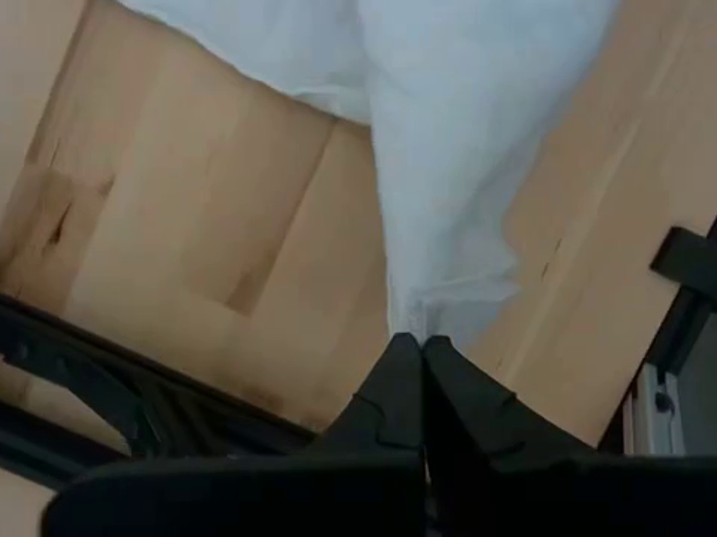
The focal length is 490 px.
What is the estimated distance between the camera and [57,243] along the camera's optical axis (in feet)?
0.831

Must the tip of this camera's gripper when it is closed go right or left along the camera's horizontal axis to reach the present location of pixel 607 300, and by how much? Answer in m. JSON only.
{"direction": "right", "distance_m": 0.113}

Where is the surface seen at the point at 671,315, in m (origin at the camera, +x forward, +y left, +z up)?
(0.242, -0.164, -0.025)

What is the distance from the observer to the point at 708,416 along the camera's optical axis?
1029 millimetres

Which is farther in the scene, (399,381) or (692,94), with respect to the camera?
(692,94)

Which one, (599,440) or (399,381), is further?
(599,440)

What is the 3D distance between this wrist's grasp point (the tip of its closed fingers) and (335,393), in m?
0.154

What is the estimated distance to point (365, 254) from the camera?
246mm

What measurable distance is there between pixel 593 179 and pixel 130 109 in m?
0.234

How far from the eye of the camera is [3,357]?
244mm

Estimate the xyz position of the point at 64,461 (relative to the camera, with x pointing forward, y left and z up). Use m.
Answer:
(0.252, 0.149, -0.099)

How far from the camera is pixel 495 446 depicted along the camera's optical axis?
0.060m

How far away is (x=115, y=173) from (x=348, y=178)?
0.117 meters

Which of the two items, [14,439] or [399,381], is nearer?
[399,381]

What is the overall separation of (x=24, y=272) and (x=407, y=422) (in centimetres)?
26.1

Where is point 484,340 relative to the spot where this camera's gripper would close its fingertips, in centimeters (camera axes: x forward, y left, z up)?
(13.9, -4.9, -1.8)

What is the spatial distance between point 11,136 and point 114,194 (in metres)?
0.058

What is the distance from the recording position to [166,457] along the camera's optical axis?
0.726 feet

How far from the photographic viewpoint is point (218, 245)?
0.249 meters

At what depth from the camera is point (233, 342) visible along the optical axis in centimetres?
25.3

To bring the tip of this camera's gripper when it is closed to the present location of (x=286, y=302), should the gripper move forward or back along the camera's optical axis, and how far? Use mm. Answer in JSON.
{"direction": "forward", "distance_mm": 141}

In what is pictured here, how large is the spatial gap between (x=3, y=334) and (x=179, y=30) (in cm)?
17.1

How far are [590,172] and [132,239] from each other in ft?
0.768

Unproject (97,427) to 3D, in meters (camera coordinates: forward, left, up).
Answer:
(0.263, 0.138, -0.085)

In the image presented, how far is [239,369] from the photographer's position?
0.836 feet
